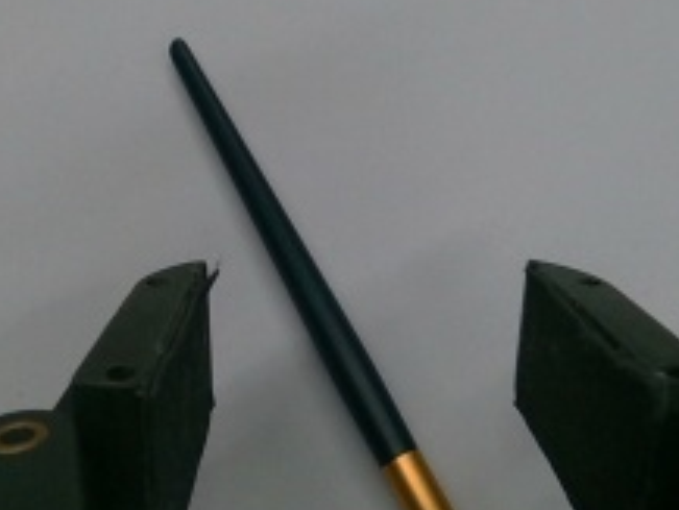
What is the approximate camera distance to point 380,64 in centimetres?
16.6

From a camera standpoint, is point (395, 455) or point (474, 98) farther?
point (474, 98)

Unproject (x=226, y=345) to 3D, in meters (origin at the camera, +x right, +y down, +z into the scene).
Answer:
(-0.022, 0.018, 0.132)

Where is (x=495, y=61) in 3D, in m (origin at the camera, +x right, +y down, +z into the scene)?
(0.037, -0.046, 0.167)

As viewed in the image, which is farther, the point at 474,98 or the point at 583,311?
the point at 474,98

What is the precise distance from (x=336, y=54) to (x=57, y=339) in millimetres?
93

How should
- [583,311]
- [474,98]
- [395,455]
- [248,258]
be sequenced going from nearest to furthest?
[583,311]
[395,455]
[248,258]
[474,98]

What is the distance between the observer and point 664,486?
0.07 m

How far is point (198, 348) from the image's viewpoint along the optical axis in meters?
0.09

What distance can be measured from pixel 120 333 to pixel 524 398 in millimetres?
60

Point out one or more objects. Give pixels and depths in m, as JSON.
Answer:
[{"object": "paintbrush", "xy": [308, 276], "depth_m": 0.135}]

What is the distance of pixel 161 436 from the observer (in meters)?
0.07

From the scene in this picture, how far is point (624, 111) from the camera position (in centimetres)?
16.0

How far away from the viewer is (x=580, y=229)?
0.477 feet

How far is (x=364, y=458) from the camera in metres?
0.12

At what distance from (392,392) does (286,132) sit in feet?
0.21

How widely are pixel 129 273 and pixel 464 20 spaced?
10.3 centimetres

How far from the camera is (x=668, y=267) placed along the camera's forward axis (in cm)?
14.2
